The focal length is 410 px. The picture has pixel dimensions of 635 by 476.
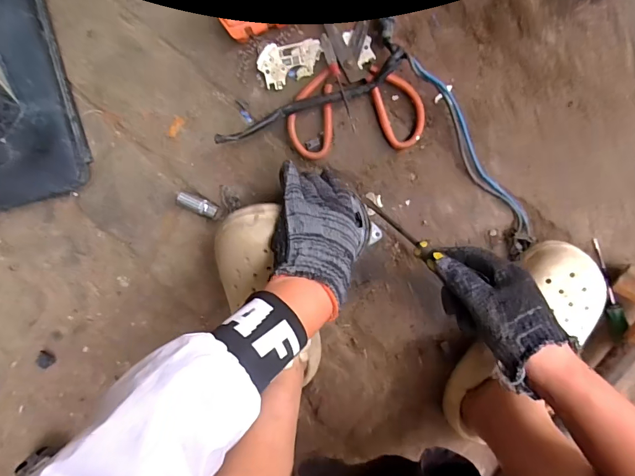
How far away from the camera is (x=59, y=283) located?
54.0cm

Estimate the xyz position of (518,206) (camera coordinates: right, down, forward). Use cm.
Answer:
(23.8, -3.7, 49.6)

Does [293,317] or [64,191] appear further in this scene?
[64,191]

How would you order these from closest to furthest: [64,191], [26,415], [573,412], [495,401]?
[573,412] → [495,401] → [64,191] → [26,415]

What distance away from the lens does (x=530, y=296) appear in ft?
1.10

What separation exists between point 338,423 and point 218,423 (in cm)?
33.3

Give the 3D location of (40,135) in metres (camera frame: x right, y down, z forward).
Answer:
(-0.335, -0.123, 0.481)

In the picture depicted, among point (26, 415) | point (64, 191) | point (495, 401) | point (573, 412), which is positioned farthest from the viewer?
point (26, 415)

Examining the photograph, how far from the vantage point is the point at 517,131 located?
489mm

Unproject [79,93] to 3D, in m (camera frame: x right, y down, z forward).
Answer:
(-0.300, -0.183, 0.506)

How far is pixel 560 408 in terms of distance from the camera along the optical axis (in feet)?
1.04

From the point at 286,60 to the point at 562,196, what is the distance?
0.36m

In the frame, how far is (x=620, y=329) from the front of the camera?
1.609ft

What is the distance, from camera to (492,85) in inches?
19.13

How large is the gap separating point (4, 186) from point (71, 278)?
14.1 cm

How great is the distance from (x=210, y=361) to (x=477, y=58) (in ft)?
1.46

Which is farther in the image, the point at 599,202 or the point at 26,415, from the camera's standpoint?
the point at 26,415

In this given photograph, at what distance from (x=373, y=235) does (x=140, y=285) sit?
12.39 inches

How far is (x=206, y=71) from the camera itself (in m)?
0.50

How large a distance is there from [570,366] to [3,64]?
64.6cm

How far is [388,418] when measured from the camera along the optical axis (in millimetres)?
541

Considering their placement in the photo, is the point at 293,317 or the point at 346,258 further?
the point at 346,258

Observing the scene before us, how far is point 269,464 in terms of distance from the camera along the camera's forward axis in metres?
0.32
